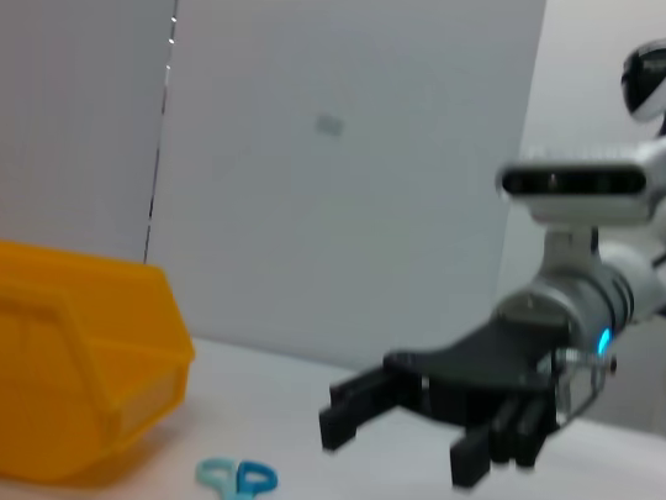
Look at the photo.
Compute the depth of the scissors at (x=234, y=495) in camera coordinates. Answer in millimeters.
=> Approximately 451 millimeters.
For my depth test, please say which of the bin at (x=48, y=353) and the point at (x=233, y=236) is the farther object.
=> The point at (x=233, y=236) is more distant.
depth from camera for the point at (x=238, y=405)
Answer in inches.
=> Roughly 25.7 inches from the viewpoint.
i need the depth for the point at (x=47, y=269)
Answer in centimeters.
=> The depth is 56.1 centimeters.
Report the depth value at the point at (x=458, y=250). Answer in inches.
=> Somewhere near 32.1 inches.
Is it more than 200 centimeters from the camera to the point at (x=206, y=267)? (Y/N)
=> N
